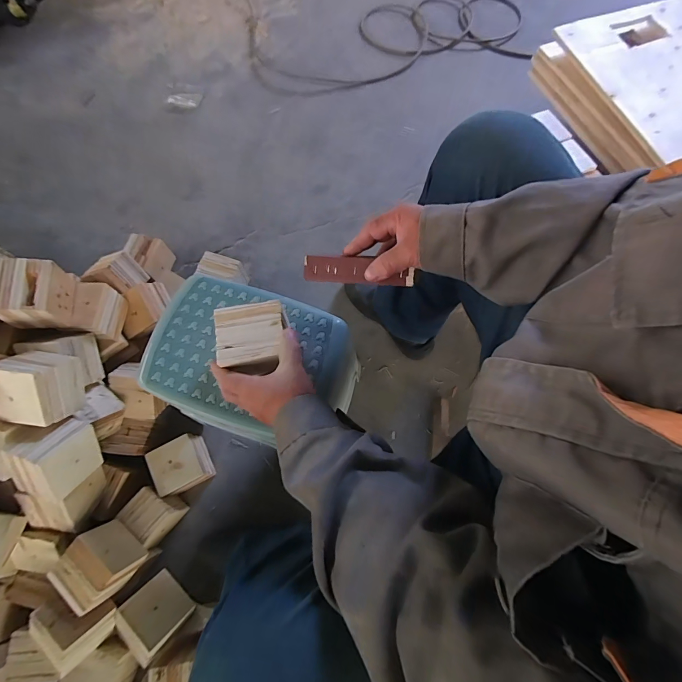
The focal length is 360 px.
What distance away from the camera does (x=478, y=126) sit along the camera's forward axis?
18.11 inches

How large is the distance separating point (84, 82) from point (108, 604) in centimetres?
151.4

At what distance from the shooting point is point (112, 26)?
129.2 centimetres

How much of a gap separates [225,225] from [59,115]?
0.731 m

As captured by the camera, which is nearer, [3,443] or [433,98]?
[3,443]

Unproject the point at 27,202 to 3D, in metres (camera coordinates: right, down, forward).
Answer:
(-0.932, -0.411, 1.066)

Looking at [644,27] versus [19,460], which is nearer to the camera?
[19,460]

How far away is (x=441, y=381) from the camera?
0.852 metres

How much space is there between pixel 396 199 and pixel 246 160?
479 mm

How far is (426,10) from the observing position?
1.306 meters

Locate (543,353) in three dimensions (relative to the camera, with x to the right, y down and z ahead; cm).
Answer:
(14.6, 0.9, 25.9)

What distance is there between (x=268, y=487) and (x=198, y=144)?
1024 mm

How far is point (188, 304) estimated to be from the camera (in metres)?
0.602

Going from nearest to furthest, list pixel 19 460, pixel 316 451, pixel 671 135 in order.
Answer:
1. pixel 316 451
2. pixel 19 460
3. pixel 671 135

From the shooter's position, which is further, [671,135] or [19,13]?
[19,13]

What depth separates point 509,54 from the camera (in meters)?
1.245

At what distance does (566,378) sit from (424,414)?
61.3 centimetres

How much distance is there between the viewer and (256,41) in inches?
51.12

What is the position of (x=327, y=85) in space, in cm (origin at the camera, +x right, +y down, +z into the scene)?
(-4.4, -84.5, 118.9)

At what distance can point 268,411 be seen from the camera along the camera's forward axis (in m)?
0.445

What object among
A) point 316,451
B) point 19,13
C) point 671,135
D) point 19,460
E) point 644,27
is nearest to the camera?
point 316,451

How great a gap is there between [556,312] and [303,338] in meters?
0.375

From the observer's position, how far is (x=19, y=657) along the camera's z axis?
68.7cm
